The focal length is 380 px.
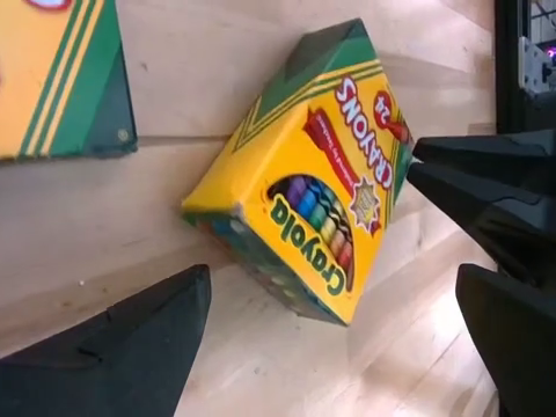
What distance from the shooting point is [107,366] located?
0.198 feet

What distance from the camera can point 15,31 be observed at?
80 millimetres

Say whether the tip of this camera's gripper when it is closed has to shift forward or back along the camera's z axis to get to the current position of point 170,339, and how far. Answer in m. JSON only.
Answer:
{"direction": "back", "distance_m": 0.026}

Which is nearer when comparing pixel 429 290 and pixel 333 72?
pixel 333 72

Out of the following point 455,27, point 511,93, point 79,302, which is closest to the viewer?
point 79,302

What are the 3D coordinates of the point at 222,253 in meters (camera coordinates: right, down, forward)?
(-0.019, 0.016, 0.133)

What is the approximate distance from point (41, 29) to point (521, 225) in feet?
0.542

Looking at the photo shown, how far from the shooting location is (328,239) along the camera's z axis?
13.2 centimetres

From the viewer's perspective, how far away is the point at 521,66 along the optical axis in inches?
14.26

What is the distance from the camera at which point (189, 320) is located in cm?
9.2

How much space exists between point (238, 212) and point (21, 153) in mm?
50

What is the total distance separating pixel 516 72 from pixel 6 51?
42.9cm

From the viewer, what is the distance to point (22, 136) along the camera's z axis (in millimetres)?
82

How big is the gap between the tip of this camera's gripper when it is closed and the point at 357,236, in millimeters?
39

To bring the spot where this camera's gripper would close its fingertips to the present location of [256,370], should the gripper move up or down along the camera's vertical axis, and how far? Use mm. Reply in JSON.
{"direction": "down", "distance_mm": 43}

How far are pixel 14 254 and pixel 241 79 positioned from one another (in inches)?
3.42

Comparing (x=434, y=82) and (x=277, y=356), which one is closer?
(x=277, y=356)

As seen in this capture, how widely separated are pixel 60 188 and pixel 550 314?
0.114m

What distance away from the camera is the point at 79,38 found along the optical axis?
89mm

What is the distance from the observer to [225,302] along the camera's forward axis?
5.30 inches

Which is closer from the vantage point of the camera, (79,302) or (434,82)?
(79,302)

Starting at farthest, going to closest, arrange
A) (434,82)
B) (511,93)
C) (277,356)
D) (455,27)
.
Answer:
(511,93) > (455,27) > (434,82) > (277,356)

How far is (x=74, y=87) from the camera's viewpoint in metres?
0.088

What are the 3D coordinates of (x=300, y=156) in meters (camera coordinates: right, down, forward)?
(0.007, -0.016, 0.120)

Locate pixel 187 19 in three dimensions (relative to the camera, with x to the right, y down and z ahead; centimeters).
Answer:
(-2.8, -5.9, 11.9)

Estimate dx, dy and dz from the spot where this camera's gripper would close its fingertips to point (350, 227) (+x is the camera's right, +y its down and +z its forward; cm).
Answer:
(1.0, -1.3, 3.2)

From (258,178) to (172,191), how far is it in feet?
0.096
